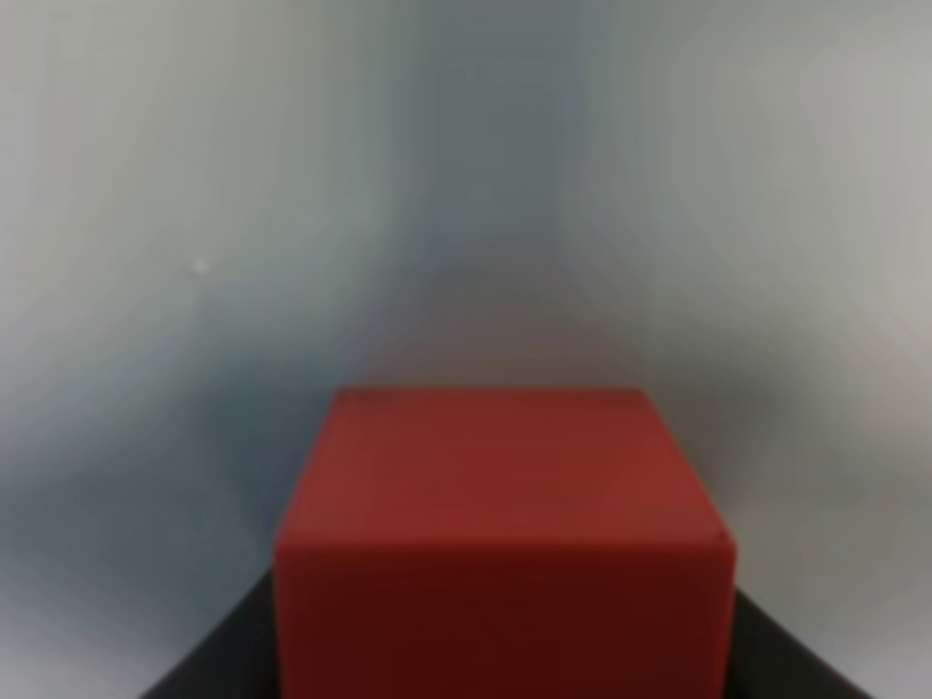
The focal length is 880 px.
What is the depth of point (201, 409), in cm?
12.5
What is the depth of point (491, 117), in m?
0.113
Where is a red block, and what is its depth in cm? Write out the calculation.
Pixel: (487, 545)
Edge pixels: (277, 543), (733, 543)
Apparent span = 733 - 277 = 456 px
Real span ≈ 4.3 cm
Distance from the camera = focal length × real span / apparent span = 880 × 4.3 / 456 = 8.3 cm
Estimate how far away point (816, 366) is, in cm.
12.3
